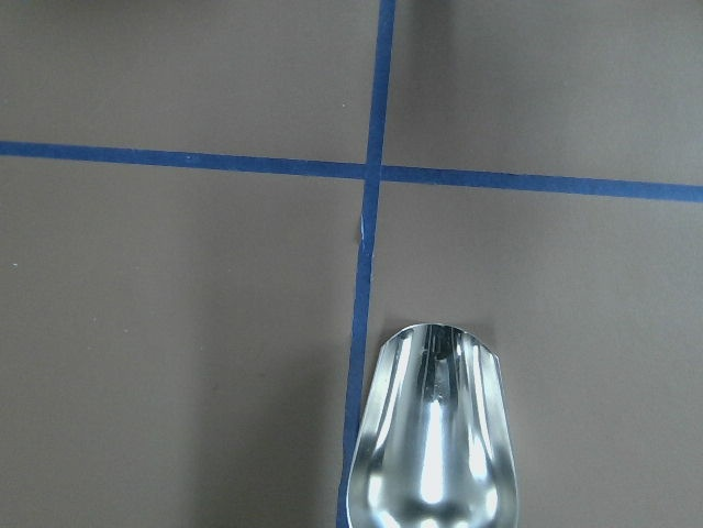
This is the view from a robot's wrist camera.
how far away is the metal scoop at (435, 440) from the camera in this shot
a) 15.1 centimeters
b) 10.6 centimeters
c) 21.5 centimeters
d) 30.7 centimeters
d
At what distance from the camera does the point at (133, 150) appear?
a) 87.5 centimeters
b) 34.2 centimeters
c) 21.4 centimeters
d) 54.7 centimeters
b
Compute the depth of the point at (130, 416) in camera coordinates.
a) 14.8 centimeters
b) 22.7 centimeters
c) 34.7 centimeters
c
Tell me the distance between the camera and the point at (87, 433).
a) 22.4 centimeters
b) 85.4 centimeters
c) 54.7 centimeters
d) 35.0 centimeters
d
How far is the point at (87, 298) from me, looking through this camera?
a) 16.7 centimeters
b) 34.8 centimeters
b
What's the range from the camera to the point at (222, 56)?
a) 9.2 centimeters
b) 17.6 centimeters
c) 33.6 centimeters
c
